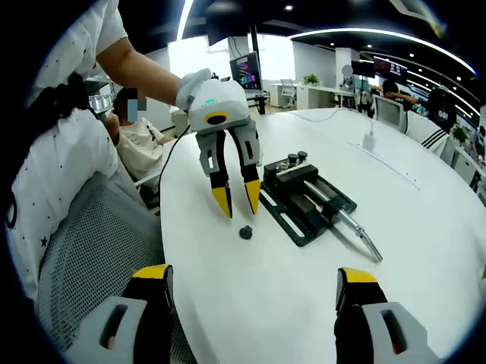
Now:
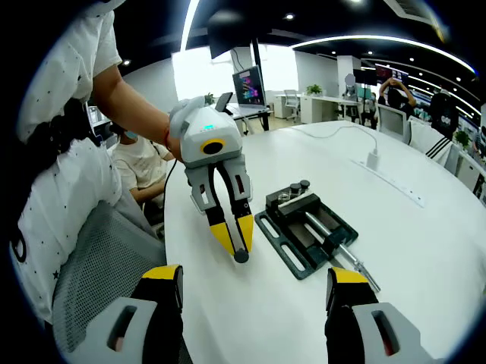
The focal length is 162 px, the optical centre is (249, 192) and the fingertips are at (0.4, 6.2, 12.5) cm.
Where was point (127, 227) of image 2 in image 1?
[123, 198]
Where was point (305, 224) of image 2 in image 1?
[303, 194]
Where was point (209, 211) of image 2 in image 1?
[212, 175]
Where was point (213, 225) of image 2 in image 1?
[215, 188]
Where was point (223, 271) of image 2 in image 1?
[222, 237]
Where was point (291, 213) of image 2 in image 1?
[289, 180]
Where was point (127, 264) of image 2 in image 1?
[121, 235]
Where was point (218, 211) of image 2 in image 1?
[221, 176]
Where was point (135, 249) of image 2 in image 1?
[129, 221]
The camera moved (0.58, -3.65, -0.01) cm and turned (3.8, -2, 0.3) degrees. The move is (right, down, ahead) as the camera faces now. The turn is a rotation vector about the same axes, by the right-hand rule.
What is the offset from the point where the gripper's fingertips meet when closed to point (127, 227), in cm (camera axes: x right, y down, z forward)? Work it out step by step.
Same point in image 1: (123, 198)
Lens distortion: too large to triangulate
Depth by eye ≈ 22.3 cm
Right of the camera ≈ -21.7 cm
Down from the camera ≈ 6.2 cm
From the fingertips = (right, down, depth) - fingertips = (-21.7, 6.2, 22.3) - (0.4, 6.2, 12.5) = (-22.1, 0.0, 9.8) cm
Between the fingers? no
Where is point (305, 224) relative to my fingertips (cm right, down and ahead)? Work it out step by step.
Same point in image 1: (303, 194)
Lens distortion: too large to triangulate
Depth by eye ≈ 25.5 cm
Right of the camera ≈ 9.3 cm
Down from the camera ≈ 5.3 cm
From the fingertips = (right, down, depth) - fingertips = (9.3, 5.3, 25.5) - (0.4, 6.2, 12.5) = (8.9, -0.9, 13.0) cm
Between the fingers? no
